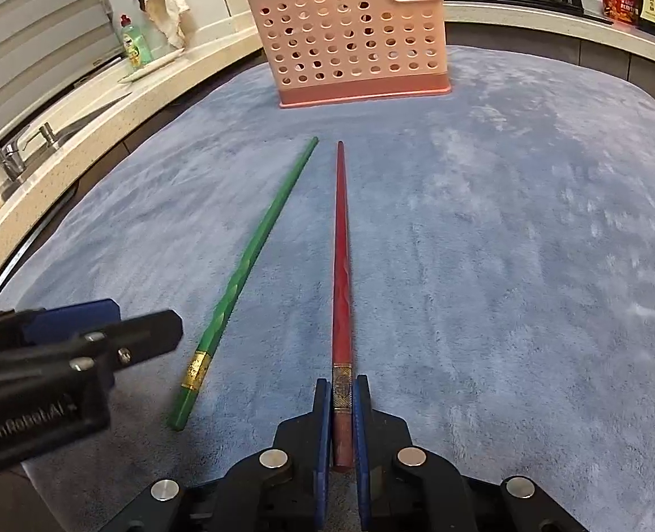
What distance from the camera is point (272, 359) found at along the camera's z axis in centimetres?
15.4

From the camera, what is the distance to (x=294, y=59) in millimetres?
316

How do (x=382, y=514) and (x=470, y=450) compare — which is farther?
(x=470, y=450)

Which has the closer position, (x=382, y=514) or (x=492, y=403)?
(x=382, y=514)

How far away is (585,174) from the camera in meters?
0.20

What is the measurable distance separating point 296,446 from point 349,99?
0.34 meters

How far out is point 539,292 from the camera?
0.14m

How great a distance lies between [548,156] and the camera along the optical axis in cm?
21.5

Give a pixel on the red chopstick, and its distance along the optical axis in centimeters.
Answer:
(341, 262), 17.5 centimeters

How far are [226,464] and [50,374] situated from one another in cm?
8.6

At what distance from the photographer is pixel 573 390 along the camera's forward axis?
0.11m

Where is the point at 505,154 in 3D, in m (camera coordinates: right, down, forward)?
(0.128, -0.085, 0.224)

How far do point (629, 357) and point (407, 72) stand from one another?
1.022 feet

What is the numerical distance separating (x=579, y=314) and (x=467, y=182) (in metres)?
0.11

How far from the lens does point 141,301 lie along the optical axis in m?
0.20

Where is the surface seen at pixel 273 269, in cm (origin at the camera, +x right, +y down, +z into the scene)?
(-3.0, 0.1, 19.2)

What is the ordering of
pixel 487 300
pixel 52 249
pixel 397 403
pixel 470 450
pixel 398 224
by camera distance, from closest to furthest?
pixel 470 450
pixel 397 403
pixel 487 300
pixel 398 224
pixel 52 249

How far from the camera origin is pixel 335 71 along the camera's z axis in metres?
0.32
